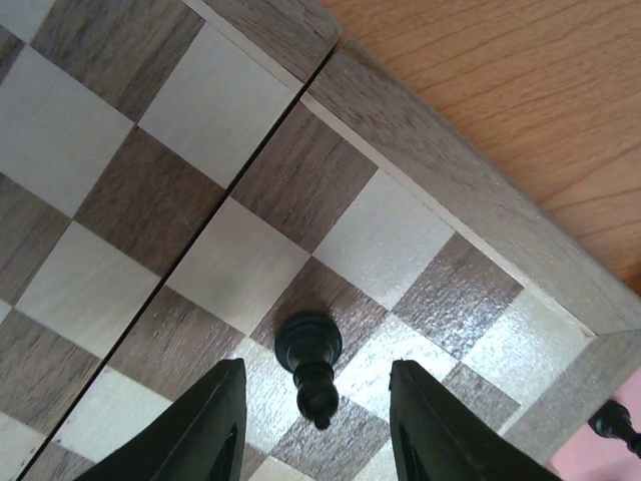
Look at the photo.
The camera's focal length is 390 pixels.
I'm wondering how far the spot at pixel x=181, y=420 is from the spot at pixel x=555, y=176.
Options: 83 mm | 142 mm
142 mm
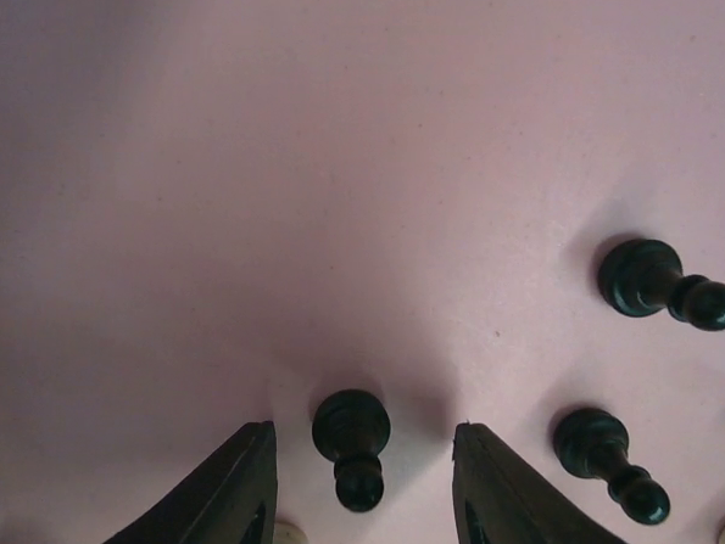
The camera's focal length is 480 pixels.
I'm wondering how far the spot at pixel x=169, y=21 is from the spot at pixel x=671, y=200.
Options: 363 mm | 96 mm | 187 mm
96 mm
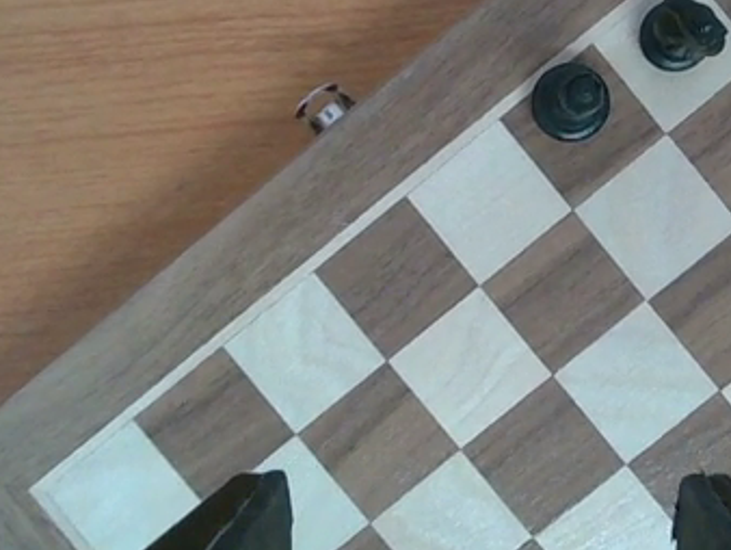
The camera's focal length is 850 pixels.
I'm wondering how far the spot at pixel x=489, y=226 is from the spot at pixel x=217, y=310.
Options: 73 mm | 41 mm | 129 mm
73 mm
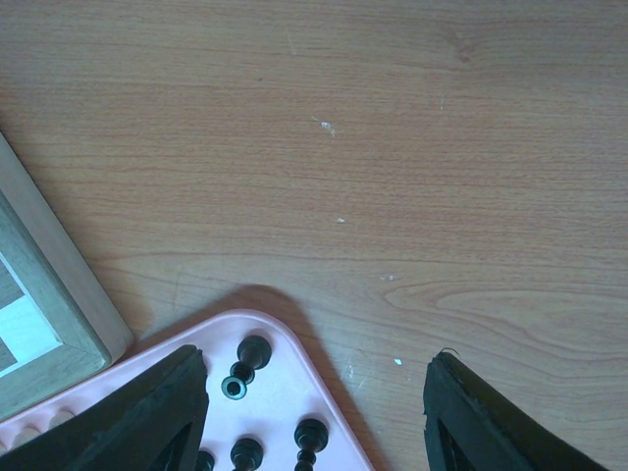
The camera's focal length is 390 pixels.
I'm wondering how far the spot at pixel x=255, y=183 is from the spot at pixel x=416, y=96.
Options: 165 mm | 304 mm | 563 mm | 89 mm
89 mm
